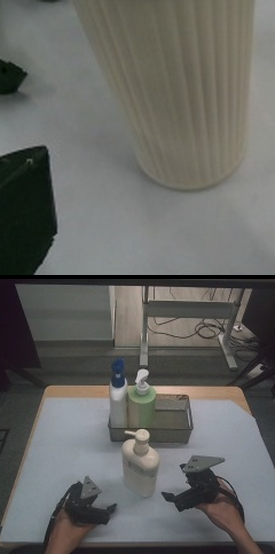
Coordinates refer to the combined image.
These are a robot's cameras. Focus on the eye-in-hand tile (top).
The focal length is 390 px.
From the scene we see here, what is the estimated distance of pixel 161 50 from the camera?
110 mm

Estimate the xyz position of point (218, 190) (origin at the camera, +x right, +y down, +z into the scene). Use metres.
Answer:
(0.039, 0.025, 0.180)

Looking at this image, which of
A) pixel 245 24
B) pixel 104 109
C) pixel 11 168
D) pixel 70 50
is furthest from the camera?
pixel 70 50

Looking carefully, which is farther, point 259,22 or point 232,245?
point 259,22

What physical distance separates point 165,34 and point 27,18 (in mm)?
196

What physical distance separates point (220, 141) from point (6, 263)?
10.2cm

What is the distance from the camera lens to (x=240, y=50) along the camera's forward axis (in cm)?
12.1

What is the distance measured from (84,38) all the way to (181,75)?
151 millimetres

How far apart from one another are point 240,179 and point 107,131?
0.075 meters

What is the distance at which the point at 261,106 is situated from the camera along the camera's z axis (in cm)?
20.0

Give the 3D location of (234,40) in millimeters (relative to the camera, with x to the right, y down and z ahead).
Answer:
(29, -29, 114)

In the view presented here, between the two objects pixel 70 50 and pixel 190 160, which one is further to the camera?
pixel 70 50

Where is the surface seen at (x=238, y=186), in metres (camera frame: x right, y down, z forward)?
(0.048, 0.023, 0.179)

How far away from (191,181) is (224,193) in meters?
0.017

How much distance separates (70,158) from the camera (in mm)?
209

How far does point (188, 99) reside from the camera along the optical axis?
128 millimetres

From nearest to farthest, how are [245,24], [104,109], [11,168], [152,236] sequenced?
1. [11,168]
2. [245,24]
3. [152,236]
4. [104,109]

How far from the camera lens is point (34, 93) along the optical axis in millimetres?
237

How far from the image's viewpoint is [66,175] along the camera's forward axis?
7.99 inches

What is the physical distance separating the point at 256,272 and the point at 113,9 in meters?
0.119

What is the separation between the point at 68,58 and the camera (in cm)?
24.8

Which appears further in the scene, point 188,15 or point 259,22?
point 259,22

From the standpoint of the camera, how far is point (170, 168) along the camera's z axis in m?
0.169
